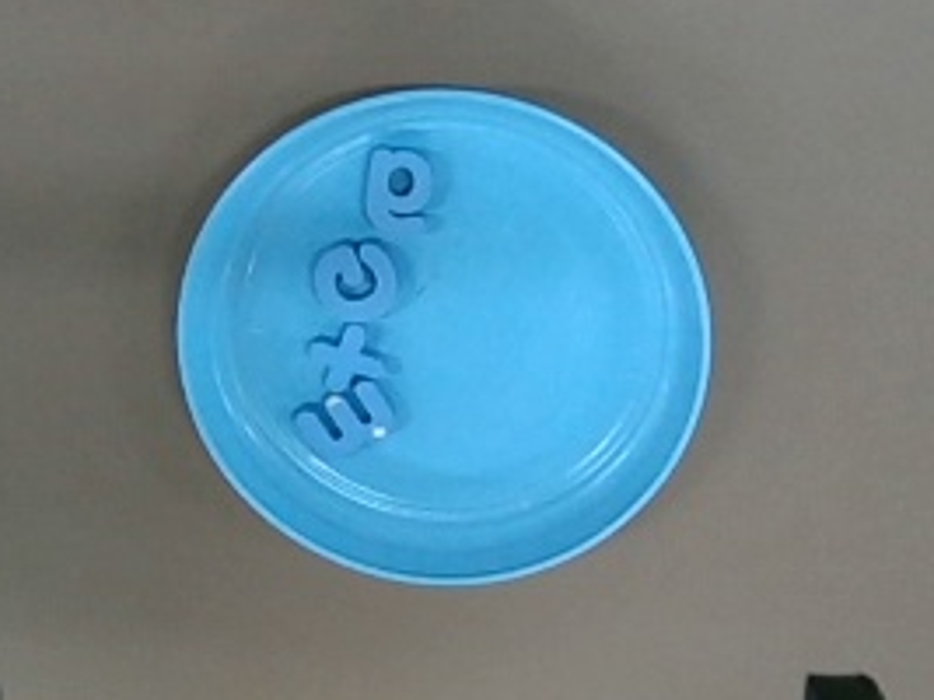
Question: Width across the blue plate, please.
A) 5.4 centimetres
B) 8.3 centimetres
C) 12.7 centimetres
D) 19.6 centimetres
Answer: D) 19.6 centimetres

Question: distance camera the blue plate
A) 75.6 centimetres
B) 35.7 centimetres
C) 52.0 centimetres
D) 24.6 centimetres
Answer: C) 52.0 centimetres

